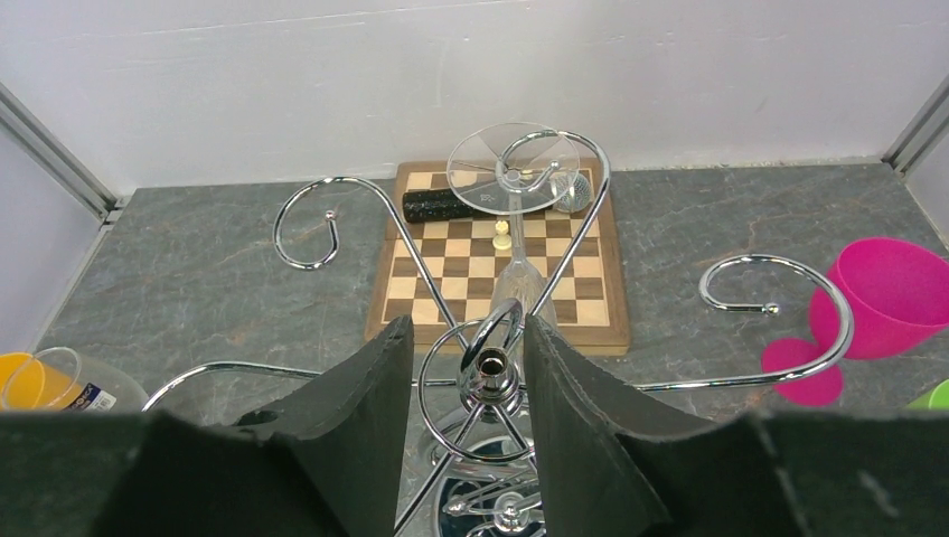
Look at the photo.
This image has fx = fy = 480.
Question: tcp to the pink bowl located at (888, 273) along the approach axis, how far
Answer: ~6.6in.

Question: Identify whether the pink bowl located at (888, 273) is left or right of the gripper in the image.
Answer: Right.

